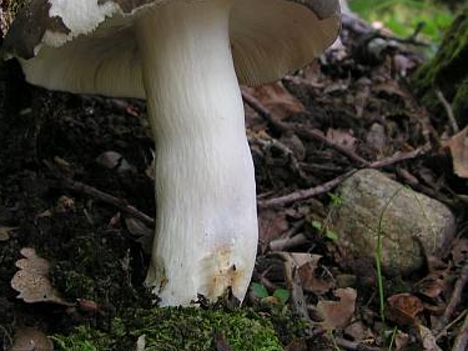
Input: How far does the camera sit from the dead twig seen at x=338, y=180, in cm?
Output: 32.5 cm
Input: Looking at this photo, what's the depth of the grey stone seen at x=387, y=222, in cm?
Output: 30.3 cm
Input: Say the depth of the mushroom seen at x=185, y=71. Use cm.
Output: 26.1 cm
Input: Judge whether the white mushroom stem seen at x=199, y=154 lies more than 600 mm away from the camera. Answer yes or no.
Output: No
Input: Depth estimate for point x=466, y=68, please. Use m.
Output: 0.380 m
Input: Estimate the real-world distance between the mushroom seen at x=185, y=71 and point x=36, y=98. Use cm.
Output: 6.7 cm
